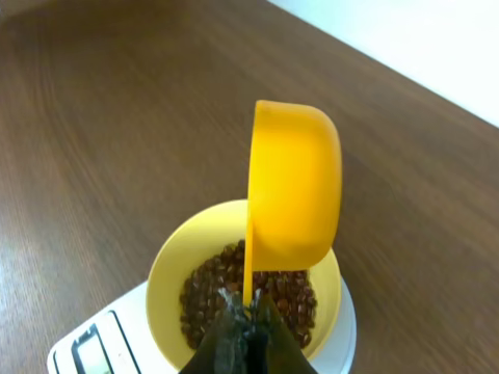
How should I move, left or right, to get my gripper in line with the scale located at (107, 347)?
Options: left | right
left
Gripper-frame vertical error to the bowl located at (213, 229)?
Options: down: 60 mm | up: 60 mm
down: 60 mm
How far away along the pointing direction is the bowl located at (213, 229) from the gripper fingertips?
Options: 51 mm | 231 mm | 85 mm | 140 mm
140 mm
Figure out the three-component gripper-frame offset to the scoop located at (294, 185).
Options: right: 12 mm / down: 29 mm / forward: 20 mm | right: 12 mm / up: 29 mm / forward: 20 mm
right: 12 mm / up: 29 mm / forward: 20 mm
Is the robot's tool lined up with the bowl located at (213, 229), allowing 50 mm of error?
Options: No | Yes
No
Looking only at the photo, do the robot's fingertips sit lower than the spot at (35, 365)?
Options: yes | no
no
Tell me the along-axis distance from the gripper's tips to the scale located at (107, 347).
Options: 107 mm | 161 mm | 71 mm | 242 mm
107 mm
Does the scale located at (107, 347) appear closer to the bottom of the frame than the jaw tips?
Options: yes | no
yes
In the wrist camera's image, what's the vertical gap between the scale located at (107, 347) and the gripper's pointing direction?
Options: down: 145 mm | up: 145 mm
down: 145 mm
